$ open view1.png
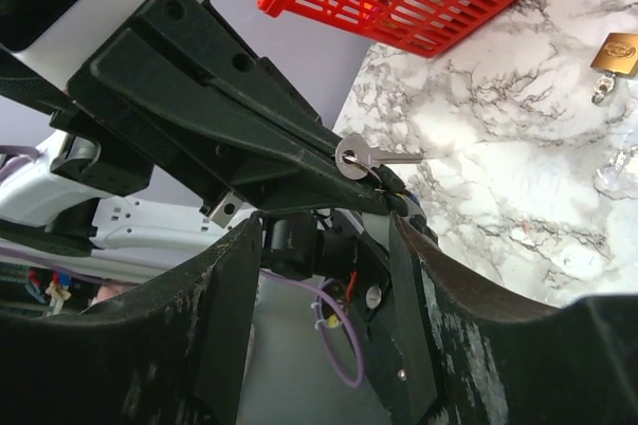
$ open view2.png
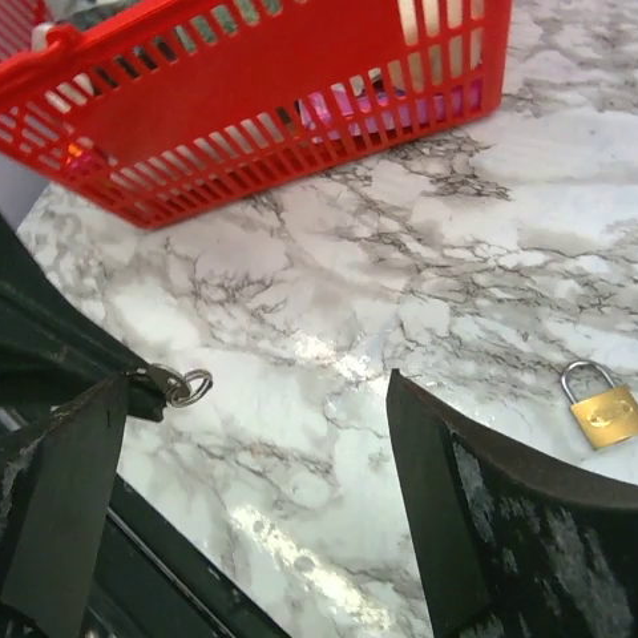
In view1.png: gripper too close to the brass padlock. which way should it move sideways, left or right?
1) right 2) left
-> 2)
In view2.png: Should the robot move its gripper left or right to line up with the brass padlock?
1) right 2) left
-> 1)
